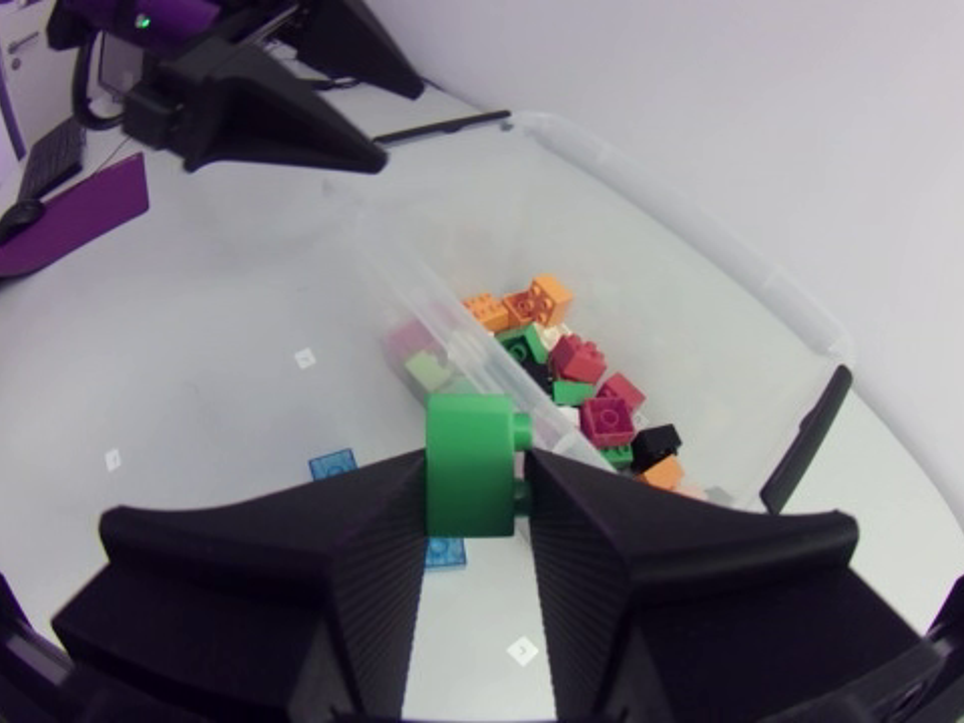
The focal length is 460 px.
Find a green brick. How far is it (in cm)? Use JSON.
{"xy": [470, 460], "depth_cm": 9.9}
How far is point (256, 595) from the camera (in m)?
0.037
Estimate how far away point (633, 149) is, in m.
0.554
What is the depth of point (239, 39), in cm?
13.8
